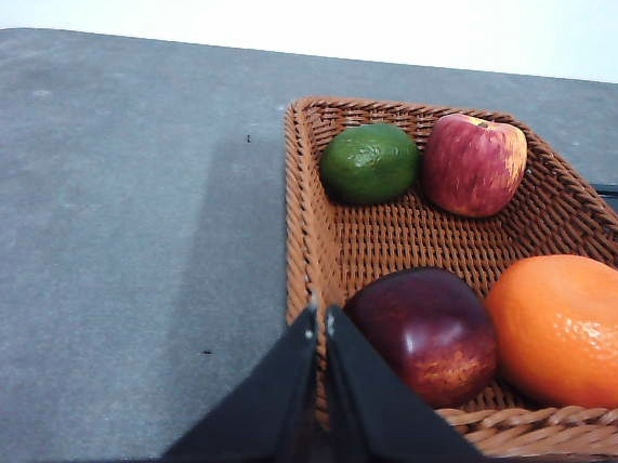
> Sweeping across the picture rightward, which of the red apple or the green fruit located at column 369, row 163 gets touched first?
the green fruit
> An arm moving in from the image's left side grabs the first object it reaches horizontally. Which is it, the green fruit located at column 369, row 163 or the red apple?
the green fruit
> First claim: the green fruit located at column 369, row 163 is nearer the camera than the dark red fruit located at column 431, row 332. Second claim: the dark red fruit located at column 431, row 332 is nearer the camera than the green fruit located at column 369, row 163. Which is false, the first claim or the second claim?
the first claim
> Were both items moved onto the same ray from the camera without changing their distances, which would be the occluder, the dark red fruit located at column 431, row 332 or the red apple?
the dark red fruit
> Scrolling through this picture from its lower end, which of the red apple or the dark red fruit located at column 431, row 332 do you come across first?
the dark red fruit
